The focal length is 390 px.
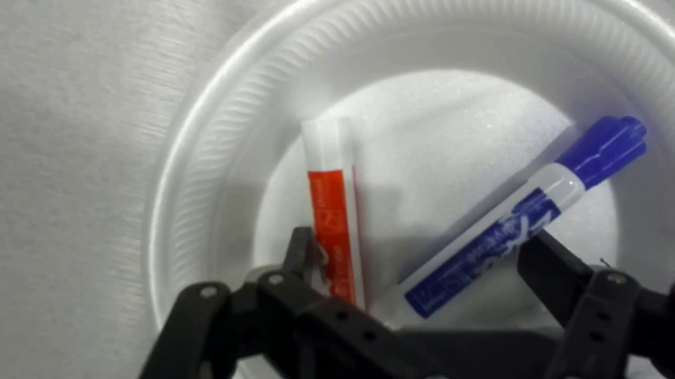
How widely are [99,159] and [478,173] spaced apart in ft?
0.501

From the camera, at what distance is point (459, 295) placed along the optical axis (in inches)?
6.55

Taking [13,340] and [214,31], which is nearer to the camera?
[214,31]

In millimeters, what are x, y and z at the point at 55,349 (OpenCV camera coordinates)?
(-126, 71, 172)

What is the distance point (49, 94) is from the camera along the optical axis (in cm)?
15.1

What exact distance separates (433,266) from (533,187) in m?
0.048

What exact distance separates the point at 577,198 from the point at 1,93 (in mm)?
220

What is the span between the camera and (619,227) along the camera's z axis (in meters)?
0.161

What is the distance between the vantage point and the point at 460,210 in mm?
159

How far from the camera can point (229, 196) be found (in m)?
0.157

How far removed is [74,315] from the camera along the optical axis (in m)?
0.169

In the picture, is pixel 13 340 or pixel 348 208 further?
pixel 13 340

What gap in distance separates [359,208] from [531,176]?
2.79 inches

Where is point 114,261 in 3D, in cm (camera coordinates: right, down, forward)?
(-9.6, 3.0, 16.4)

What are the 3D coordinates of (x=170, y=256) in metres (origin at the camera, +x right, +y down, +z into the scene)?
(-0.066, 0.025, 0.150)

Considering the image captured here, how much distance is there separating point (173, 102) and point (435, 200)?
11.1 cm

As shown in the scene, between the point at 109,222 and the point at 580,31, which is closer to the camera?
the point at 580,31

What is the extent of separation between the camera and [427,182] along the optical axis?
0.157 meters

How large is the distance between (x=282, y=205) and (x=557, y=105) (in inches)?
4.53

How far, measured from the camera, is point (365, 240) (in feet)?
0.530

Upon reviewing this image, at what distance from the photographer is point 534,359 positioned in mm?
86
